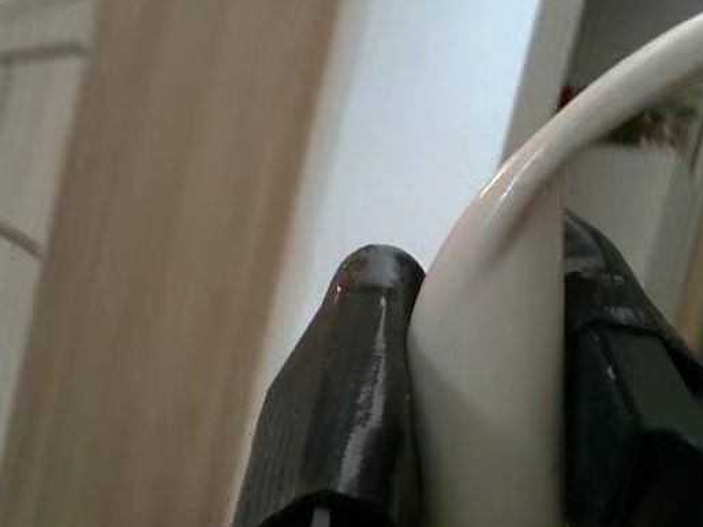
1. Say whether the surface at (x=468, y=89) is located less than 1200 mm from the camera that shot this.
yep
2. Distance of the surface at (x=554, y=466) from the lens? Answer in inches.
about 2.5 in
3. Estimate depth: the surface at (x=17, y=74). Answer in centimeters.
about 86.3 cm
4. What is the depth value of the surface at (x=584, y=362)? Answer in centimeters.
about 6.0 cm
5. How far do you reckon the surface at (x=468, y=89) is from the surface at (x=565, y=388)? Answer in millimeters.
about 865 mm
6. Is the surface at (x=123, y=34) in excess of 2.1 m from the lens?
nope
